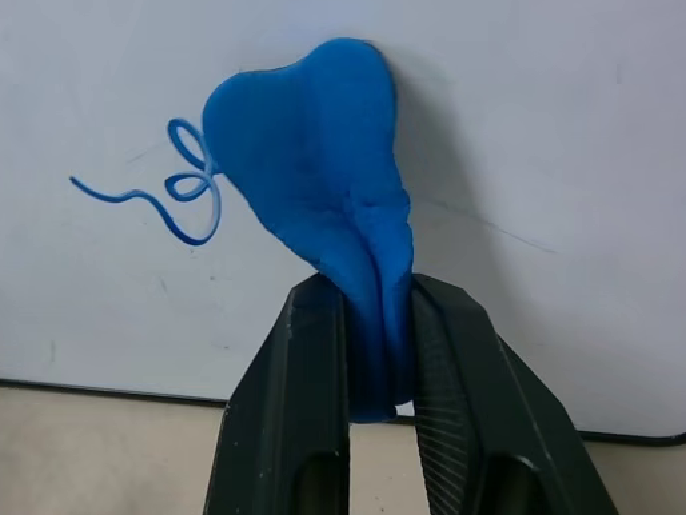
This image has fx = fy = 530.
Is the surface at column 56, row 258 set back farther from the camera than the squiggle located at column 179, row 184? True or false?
True.
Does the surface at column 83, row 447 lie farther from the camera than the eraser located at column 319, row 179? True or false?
True.
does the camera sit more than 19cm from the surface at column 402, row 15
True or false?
False.
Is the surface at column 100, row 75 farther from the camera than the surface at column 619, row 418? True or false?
False.
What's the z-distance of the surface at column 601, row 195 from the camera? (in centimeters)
11.2cm.
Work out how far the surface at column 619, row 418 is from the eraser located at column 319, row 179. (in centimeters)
12.0cm.
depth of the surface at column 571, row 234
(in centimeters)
11.9cm.
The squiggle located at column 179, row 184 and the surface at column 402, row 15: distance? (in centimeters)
6.2cm.
